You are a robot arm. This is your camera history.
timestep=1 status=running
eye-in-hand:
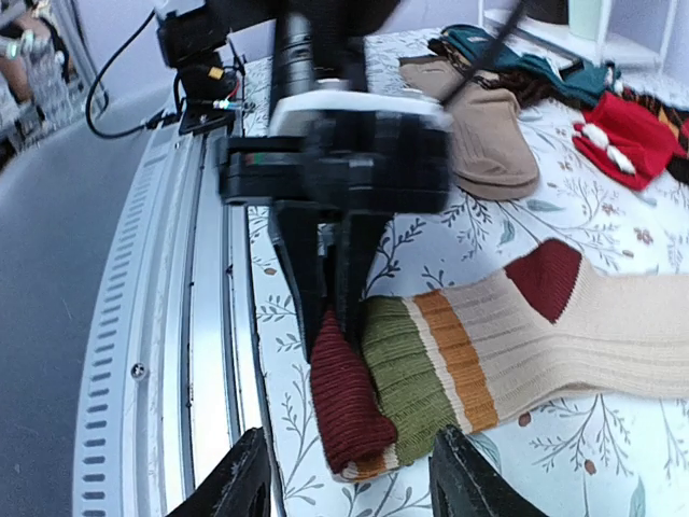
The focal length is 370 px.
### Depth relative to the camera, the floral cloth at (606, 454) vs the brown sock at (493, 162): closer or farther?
closer

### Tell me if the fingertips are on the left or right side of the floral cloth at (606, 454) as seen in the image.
left

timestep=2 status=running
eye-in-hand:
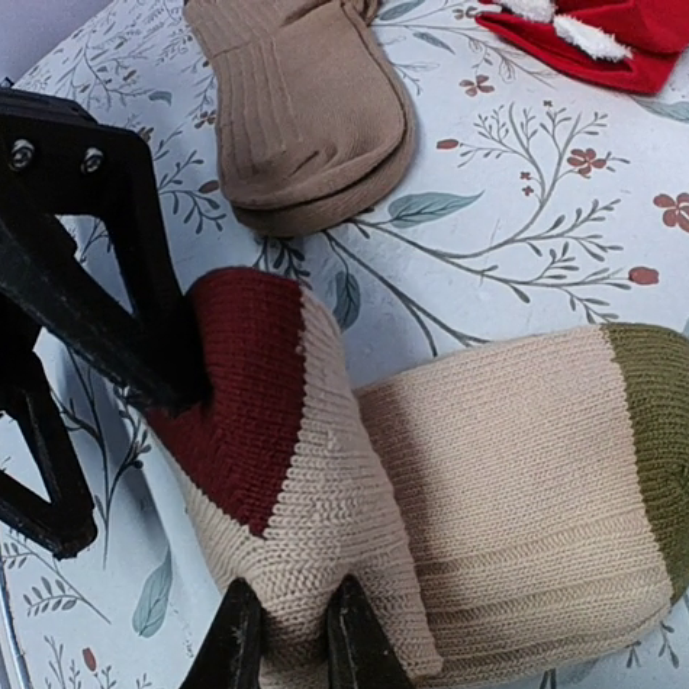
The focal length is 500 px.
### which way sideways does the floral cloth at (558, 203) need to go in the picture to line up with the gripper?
left

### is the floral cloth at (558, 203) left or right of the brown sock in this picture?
right

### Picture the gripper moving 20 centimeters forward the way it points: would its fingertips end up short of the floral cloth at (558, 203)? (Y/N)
N

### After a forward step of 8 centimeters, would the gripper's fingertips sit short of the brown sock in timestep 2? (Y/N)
Y

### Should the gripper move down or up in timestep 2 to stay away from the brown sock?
down

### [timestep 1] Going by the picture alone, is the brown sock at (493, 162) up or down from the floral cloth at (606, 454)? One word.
up

